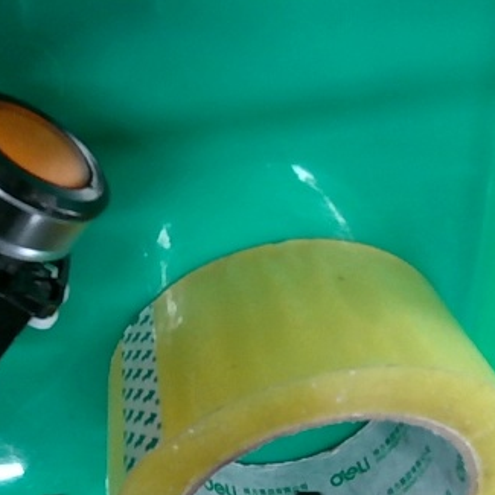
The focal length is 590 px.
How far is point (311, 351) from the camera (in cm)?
12.6
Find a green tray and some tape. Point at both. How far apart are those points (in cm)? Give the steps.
Green tray: at (460, 99), depth ≈ 13.6 cm
Tape: at (287, 340), depth ≈ 12.9 cm
Difference in the image plane ≈ 6.9 cm
Depth difference = 13.6 − 12.9 = 0.7 cm
Total distance = √(difference in the image plane² + depth difference²) = √(6.9² + 0.7²) = 6.9 cm
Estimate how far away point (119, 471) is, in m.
0.135
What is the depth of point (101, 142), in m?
0.129
